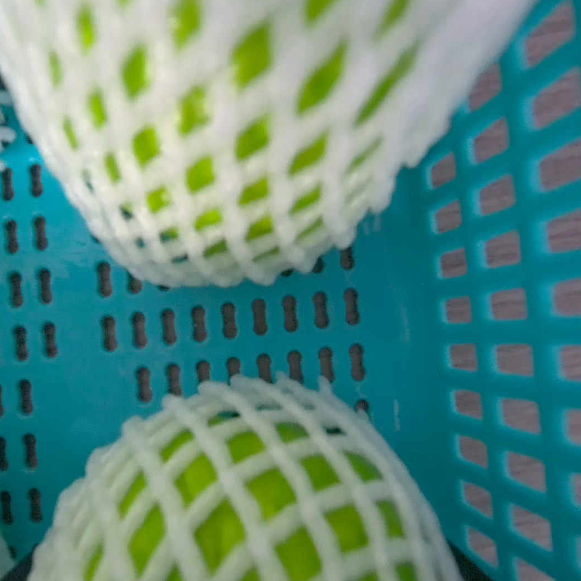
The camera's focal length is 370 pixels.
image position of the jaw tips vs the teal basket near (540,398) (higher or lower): lower
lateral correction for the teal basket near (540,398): right
